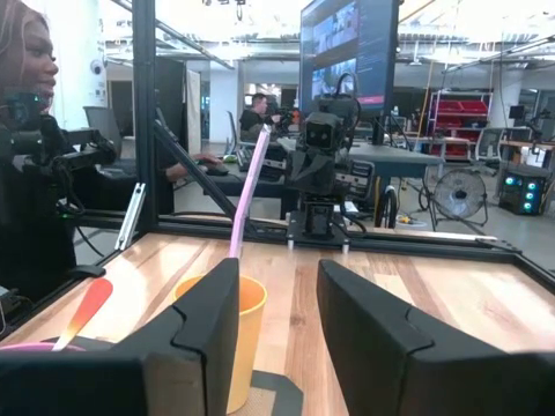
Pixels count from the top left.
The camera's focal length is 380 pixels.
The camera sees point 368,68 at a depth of 101.9 cm.
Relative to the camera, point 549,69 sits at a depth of 485.6 cm.
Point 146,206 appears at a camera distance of 74.7 cm.
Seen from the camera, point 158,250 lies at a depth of 67.9 cm.
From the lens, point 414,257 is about 73.8 cm away.
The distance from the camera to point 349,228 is 81.1 cm.
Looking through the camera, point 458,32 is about 477.3 cm away.
